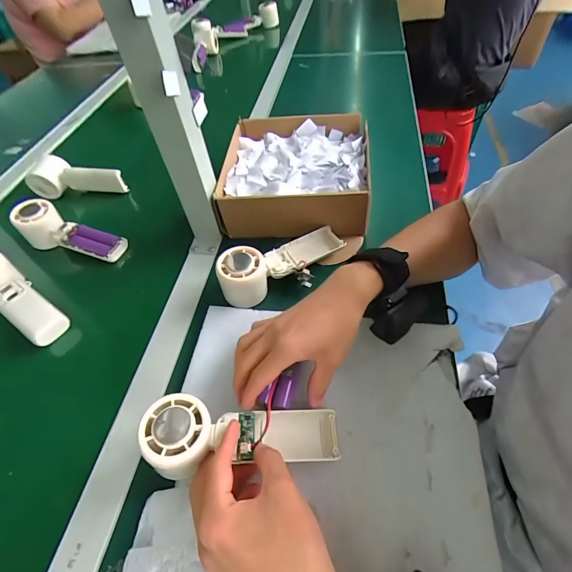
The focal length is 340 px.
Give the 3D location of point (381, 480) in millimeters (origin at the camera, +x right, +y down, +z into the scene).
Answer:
(81, 165, 287)

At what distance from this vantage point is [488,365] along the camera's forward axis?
0.484m

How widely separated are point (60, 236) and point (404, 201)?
0.992m

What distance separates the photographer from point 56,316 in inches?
16.17

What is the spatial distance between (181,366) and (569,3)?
1.740 metres

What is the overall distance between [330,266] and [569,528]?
32.1cm

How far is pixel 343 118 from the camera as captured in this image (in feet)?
1.754

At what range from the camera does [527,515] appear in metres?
0.294

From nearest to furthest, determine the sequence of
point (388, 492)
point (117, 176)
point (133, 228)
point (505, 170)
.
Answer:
1. point (388, 492)
2. point (505, 170)
3. point (117, 176)
4. point (133, 228)

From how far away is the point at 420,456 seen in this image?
0.293 m

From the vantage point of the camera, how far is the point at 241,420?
0.301 meters

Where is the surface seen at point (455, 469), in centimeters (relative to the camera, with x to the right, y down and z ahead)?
(14.2, 15.4, 28.3)

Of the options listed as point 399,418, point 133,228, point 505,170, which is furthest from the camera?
point 133,228

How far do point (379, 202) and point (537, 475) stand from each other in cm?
94.7

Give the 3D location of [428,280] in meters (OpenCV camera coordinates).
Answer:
(0.165, -0.007, 0.390)

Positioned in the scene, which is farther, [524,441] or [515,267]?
[515,267]

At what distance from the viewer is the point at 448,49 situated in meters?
1.075

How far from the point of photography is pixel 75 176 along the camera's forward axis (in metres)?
0.582

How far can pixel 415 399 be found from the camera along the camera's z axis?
32.2 centimetres

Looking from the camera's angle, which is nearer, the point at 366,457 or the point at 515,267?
the point at 366,457

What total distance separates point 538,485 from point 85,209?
738 mm

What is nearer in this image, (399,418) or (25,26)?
(399,418)

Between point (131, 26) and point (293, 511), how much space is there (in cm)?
39.4
